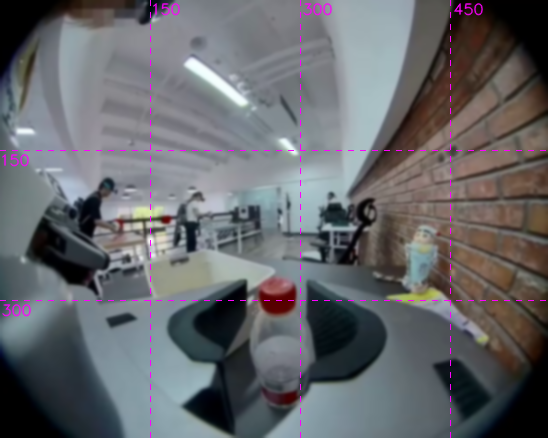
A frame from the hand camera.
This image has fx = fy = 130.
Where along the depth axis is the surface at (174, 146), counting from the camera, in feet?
Roughly 12.5 feet.
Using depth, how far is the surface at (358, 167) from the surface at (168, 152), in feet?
Around 20.1 feet.
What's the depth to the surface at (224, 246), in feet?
It's about 13.3 feet away.
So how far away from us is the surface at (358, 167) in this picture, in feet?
Around 4.2 feet.
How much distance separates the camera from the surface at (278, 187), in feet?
Roughly 18.0 feet from the viewpoint.
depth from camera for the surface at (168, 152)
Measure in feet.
13.4 feet from the camera.
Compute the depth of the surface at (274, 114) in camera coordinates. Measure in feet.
It's about 6.8 feet away.
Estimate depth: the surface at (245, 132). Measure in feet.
About 12.0 feet.
